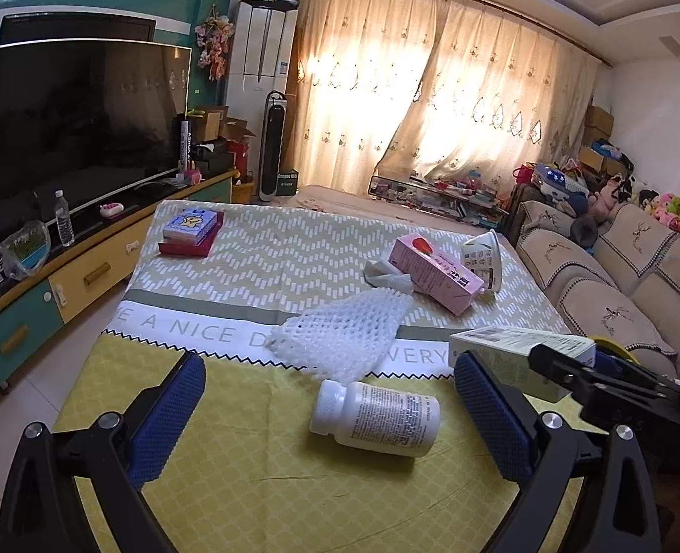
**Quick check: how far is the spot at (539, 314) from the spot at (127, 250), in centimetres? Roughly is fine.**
around 151 centimetres

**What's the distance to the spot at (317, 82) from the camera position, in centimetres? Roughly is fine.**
around 240 centimetres

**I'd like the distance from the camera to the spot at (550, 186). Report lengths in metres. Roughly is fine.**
around 1.92 metres

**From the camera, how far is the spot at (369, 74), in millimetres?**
around 2309 millimetres

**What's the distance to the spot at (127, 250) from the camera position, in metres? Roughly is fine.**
around 1.18 metres

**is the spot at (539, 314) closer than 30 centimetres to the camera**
nope

